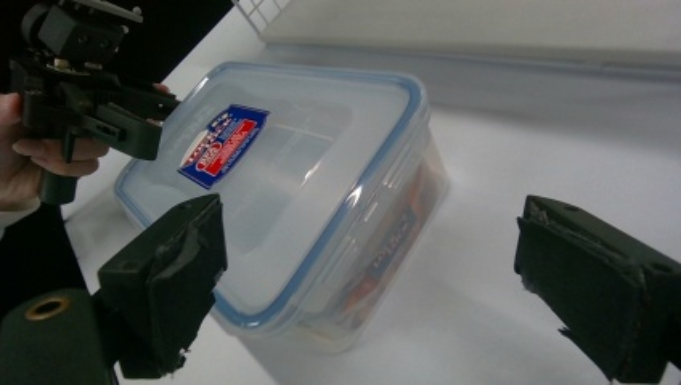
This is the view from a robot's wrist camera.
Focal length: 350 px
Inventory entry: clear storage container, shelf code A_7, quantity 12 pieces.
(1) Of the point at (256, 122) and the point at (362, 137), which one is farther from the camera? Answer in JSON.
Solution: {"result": "point at (256, 122)"}
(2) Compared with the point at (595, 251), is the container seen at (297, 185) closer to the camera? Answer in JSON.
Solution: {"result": false}
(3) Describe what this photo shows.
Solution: A clear plastic container with a blue-edged lid sits on a white surface, with a blue and red sticker on its lid. Dark gripper jaws with worn edges reach in from both sides at the bottom. At the upper left, a hand holds another black device against a dark background.
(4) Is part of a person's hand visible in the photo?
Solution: Yes, part of a hand can be seen at the left edge.
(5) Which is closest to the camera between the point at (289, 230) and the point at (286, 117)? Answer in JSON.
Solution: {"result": "point at (289, 230)"}
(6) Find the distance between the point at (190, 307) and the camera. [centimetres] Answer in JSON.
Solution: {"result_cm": 7.3}
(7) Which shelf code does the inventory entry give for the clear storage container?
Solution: The entry gives the shelf code as A_7.
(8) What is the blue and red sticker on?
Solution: The lid of the clear container
